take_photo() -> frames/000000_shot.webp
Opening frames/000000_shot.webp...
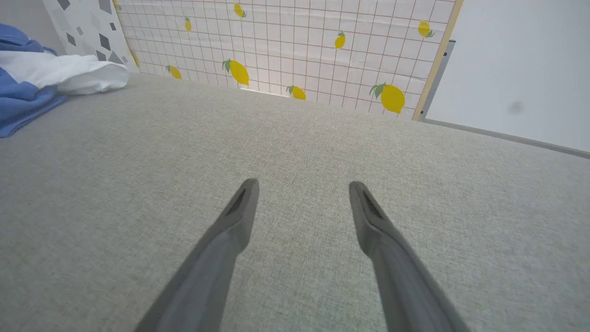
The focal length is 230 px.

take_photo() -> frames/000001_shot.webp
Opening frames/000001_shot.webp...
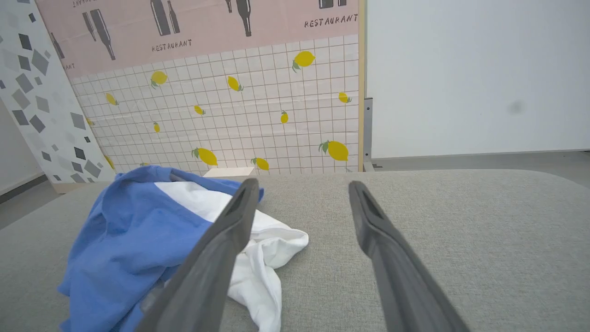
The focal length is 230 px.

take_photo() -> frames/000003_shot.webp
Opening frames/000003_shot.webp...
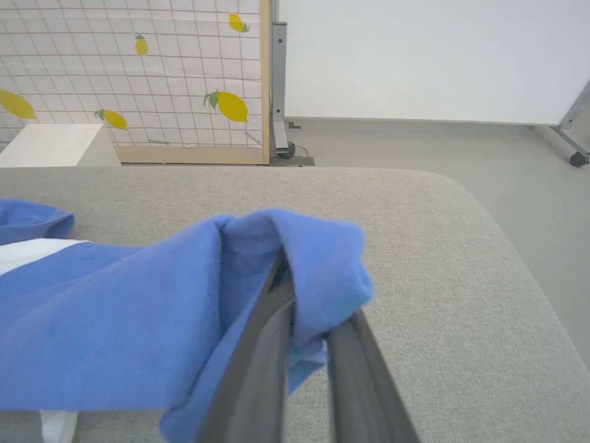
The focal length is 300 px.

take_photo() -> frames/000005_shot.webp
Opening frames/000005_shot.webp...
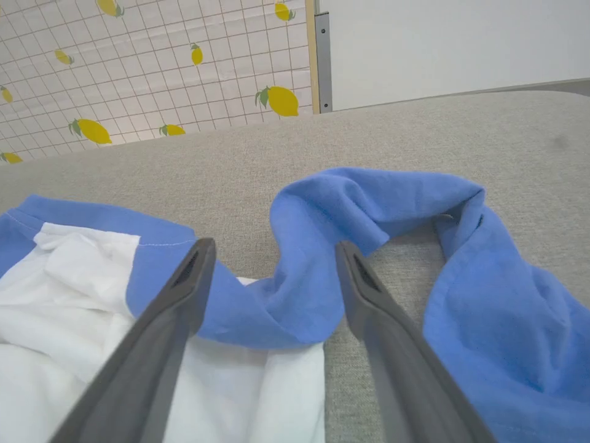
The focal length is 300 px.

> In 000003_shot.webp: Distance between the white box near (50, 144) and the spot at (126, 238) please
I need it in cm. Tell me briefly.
Looks like 69.1cm.
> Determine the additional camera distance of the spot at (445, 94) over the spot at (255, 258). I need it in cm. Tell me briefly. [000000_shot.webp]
The gap is 69.3cm.
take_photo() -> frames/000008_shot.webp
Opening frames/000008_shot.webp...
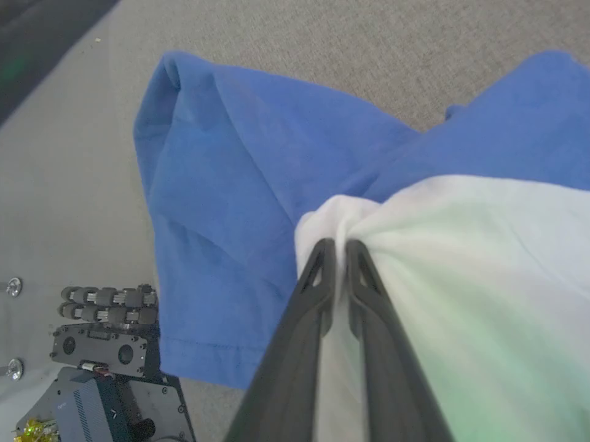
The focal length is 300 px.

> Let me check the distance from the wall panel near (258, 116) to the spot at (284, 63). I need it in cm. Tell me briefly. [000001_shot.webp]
I get 22.0cm.
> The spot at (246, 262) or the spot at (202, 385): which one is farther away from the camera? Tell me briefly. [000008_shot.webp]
The spot at (202, 385) lies farther out.
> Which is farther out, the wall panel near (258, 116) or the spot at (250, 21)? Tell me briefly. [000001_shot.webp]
The wall panel near (258, 116) is further away.
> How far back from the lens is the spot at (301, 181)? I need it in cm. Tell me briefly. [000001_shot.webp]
It's roughly 41.4cm from the lens.
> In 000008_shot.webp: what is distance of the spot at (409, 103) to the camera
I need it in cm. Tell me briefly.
I'd say 13.3cm.
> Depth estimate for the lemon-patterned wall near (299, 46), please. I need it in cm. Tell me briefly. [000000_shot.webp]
Roughly 75.3cm from the viewpoint.
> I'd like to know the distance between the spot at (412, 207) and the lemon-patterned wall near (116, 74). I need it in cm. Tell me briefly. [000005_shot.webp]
My estimate is 88.3cm.
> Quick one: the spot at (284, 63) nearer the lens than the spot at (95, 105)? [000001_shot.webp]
yes
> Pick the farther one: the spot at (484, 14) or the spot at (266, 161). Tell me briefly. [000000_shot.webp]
My answer is the spot at (484, 14).
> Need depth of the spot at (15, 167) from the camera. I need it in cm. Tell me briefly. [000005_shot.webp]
37.2cm.
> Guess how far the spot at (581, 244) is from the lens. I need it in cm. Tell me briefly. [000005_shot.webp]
About 19.5cm from the camera.
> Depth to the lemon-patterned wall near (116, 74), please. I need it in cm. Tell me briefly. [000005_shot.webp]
Estimated at 75.7cm.
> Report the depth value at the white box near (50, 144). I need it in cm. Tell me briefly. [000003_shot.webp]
78.1cm from the camera.
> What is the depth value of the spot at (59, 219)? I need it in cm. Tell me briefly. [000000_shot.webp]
It's roughly 15.1cm from the lens.
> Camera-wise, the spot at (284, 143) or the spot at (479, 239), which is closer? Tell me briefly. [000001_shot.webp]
The spot at (479, 239), it seems.
